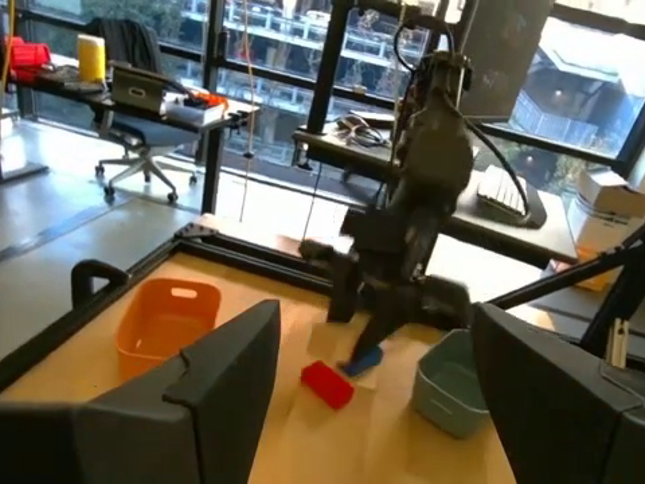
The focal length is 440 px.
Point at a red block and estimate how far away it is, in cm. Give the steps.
Position in the image: (328, 385)
Endpoints: (308, 366), (347, 401)
Apparent size = √((347 − 308)² + (401 − 366)²) = 52 px
True size ≈ 6.6 cm
Depth = focal length × true size / apparent size = 440 × 6.6 / 52 = 55.8 cm
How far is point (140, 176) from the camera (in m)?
3.265
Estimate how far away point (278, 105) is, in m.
3.467
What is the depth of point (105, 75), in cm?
216.7
